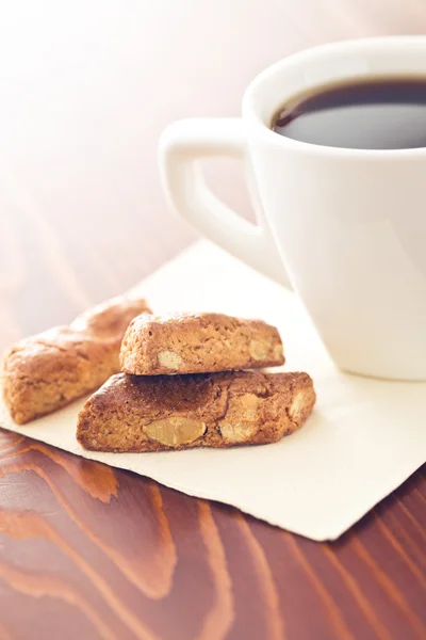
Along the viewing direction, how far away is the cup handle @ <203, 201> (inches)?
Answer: 17.8 in
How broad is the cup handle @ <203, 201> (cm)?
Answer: 2.6 cm
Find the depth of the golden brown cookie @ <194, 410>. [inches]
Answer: 16.1 in
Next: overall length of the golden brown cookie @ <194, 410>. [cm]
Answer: 6.3 cm
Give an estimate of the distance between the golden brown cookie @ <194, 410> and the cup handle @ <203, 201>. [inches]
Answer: 2.8 in
